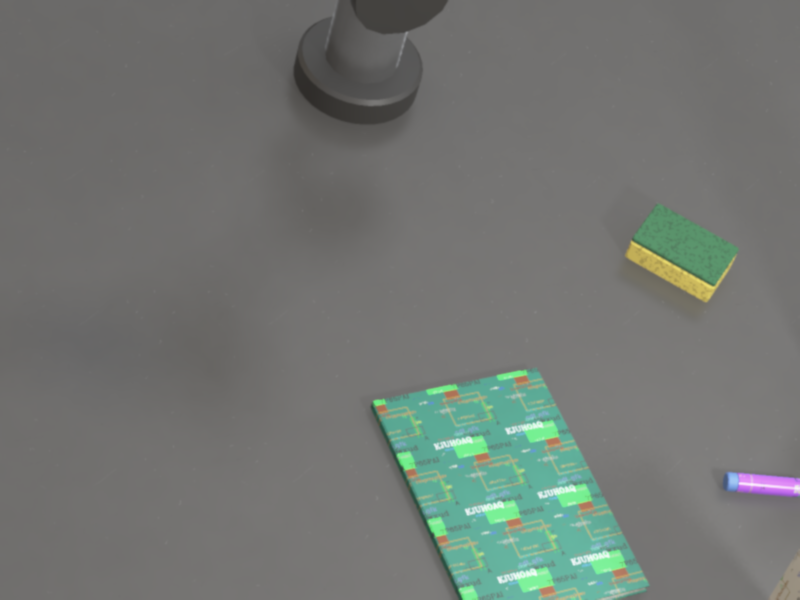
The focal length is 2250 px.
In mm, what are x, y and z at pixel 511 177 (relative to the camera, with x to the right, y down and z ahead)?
(111, -122, 2234)

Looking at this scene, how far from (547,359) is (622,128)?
0.33m

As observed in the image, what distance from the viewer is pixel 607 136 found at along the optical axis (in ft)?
7.54

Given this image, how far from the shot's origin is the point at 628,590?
1.94m

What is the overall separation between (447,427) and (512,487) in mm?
81

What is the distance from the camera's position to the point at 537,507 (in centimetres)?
197.2

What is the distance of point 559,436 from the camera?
2027 mm

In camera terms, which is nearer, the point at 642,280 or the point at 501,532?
the point at 501,532

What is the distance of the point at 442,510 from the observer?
6.393 ft

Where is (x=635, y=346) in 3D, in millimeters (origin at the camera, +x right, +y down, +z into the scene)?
(222, 44, 2126)

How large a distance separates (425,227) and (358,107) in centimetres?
14.4

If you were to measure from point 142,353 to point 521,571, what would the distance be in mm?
388

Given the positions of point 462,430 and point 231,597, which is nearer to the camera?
point 231,597

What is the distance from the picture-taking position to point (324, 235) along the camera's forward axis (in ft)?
7.00

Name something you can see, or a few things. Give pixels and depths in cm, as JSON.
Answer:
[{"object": "book", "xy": [507, 492], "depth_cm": 197.5}]

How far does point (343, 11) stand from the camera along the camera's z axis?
2177mm

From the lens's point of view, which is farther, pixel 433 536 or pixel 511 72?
pixel 511 72

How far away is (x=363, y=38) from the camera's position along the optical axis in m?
2.18
